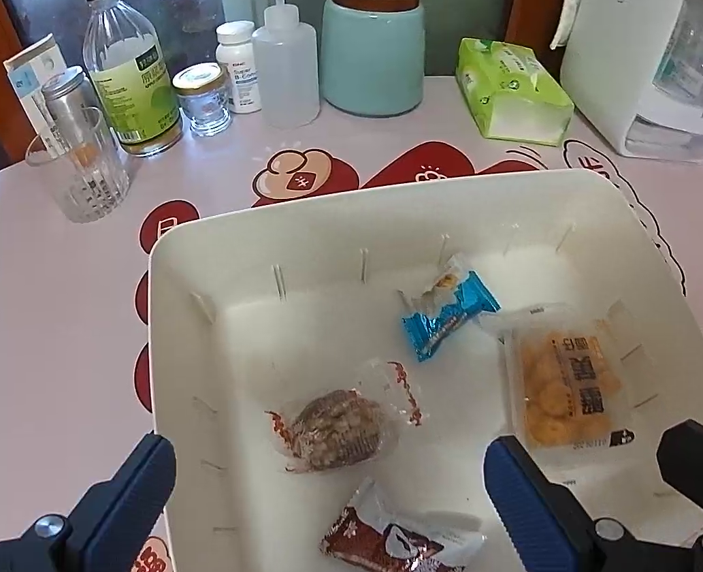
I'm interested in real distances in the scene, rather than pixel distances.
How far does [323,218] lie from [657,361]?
0.247 meters

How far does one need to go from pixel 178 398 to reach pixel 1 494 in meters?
0.201

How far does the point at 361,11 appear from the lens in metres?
0.326

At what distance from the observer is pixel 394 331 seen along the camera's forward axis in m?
0.284

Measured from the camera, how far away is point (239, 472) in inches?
8.96

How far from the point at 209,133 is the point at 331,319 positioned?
0.258 metres

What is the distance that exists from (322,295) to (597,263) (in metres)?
0.214

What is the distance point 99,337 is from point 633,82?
56.6 centimetres

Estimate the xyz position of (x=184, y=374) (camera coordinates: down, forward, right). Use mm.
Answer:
(47, 209, -90)

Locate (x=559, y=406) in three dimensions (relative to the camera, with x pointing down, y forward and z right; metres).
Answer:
(0.067, 0.216, 0.123)

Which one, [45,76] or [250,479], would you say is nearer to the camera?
[250,479]

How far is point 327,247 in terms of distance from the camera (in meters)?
0.266

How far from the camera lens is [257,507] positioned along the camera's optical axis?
218 millimetres

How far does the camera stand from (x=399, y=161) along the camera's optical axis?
0.384 m

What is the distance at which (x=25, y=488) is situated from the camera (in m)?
0.209

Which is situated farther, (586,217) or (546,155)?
(546,155)

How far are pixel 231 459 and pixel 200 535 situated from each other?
0.229 ft

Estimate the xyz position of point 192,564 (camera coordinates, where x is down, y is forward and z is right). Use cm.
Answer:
(11.9, 14.1, -6.8)

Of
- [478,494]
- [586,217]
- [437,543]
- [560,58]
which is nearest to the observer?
[437,543]

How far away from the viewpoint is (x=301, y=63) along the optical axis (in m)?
0.361

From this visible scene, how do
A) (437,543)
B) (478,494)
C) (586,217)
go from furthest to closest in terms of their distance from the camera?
1. (586,217)
2. (478,494)
3. (437,543)

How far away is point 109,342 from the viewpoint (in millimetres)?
276

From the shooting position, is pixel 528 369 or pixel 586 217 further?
pixel 586 217
